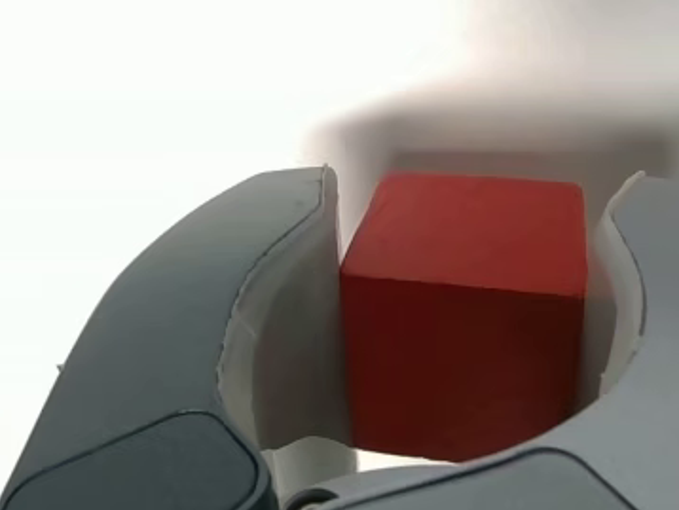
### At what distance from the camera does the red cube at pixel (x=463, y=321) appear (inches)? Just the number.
5

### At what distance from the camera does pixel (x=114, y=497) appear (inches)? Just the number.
3

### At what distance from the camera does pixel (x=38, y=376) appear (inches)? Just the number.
9

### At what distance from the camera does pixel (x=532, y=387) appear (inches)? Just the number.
5

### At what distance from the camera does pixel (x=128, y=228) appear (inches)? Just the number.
8

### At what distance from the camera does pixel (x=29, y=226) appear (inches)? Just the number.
8

